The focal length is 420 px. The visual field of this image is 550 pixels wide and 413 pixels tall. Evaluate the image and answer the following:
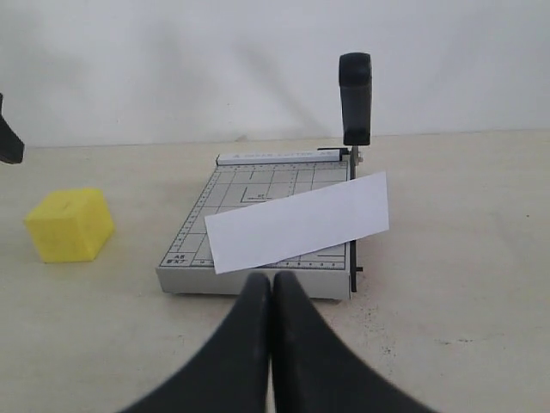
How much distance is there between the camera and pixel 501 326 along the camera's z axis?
0.335 metres

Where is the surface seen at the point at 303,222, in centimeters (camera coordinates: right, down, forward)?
(3.0, 3.4, 42.2)

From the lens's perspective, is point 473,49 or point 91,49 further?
point 91,49

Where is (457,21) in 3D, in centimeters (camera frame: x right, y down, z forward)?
(24.1, -21.9, 55.8)

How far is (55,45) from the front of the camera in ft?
2.274

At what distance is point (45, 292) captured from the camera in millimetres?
442

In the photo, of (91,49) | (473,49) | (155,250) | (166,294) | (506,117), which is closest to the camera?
(166,294)

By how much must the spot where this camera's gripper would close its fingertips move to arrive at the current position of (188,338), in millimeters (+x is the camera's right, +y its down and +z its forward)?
(-72, 97, 245)

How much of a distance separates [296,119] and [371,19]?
0.602 feet

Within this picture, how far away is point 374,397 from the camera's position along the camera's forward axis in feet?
0.207

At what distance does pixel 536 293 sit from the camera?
0.359m

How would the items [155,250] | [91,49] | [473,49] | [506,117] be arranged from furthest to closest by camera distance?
[91,49], [506,117], [473,49], [155,250]

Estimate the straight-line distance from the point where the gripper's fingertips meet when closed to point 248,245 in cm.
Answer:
28.3

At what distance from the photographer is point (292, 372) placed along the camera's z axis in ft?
0.237

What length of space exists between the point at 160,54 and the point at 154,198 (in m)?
0.237

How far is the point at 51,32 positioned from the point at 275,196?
19.06 inches

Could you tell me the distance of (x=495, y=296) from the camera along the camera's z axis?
1.188 ft

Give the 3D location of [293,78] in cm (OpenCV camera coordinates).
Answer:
(3.1, -16.7, 64.6)

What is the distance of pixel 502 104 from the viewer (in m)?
0.607

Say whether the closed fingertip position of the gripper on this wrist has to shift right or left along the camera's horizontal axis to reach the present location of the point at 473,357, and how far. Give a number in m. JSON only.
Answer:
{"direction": "right", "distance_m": 0.148}

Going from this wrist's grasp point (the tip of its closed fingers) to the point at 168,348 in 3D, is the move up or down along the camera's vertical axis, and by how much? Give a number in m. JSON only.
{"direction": "down", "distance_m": 0.102}

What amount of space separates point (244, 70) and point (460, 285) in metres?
0.438

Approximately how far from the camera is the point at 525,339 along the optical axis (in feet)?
1.058

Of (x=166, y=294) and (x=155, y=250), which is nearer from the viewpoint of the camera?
(x=166, y=294)

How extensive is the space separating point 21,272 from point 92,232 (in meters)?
0.089

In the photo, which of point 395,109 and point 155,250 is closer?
point 155,250

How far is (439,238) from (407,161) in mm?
174
